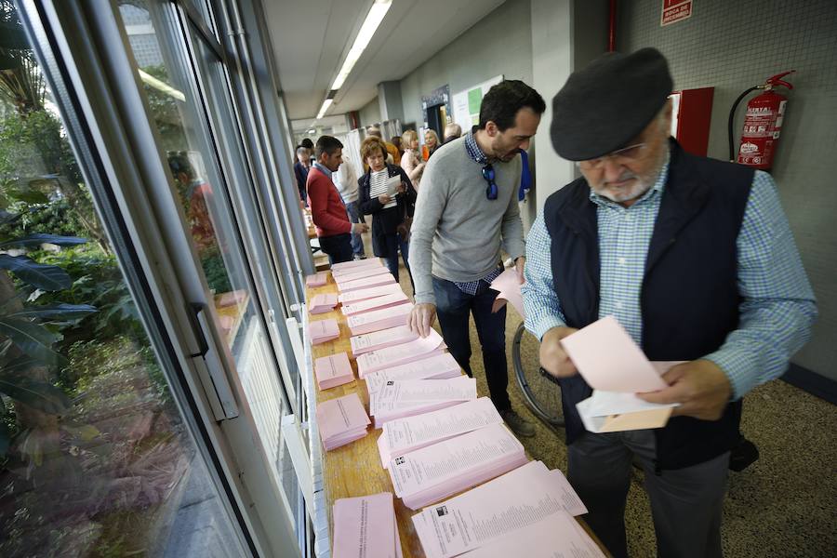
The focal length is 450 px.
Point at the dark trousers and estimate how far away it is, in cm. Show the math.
Position in the image: (485, 331)
Edge pixels: (449, 281), (511, 407)
Apparent size = √((511 - 449)² + (407 - 281)²) = 140 px
Real size ≈ 65.5 cm
Depth = focal length · real size / apparent size = 450 · 65.5 / 140 = 210.5 cm
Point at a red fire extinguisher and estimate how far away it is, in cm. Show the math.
Position in the image: (762, 123)
Edge pixels: (750, 166), (776, 74)
Apparent size = √((776 - 750)² + (166 - 74)²) = 96 px
Real size ≈ 48.0 cm
Depth = focal length · real size / apparent size = 450 · 48.0 / 96 = 225.0 cm
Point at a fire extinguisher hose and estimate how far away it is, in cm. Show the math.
Position in the image: (733, 118)
Edge pixels: (729, 161), (750, 87)
Apparent size = √((750 - 729)² + (161 - 87)²) = 77 px
Real size ≈ 43.6 cm
Depth = focal length · real size / apparent size = 450 · 43.6 / 77 = 254.8 cm
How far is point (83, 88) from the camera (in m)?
0.770
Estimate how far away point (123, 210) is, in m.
0.836
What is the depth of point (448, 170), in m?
1.723
